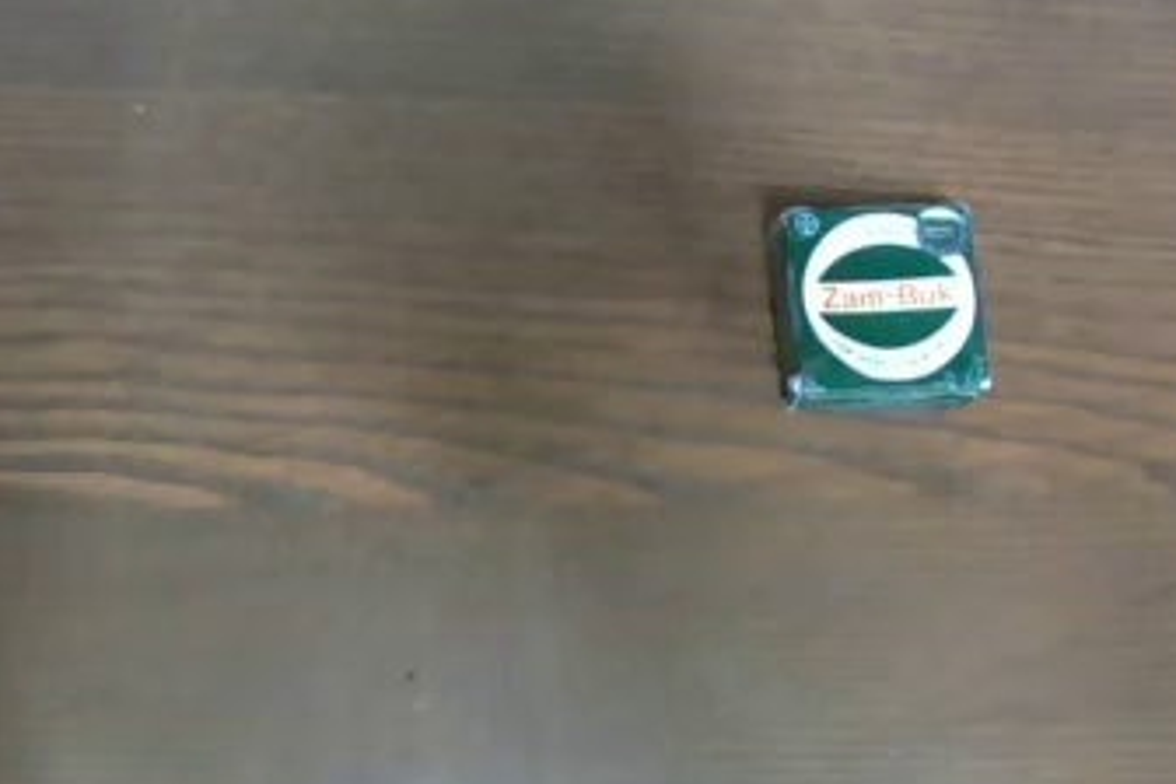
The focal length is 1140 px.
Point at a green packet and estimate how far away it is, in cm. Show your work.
Pixel: (880, 306)
Endpoints: (777, 311), (977, 303)
Apparent size = sqrt((977 - 777)^2 + (311 - 303)^2) = 200 px
Actual size ≈ 6.4 cm
Distance = focal length * actual size / apparent size = 1140 * 6.4 / 200 = 36.5 cm
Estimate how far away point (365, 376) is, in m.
0.368
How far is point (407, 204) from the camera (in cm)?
37.9
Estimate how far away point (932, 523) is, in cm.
37.8
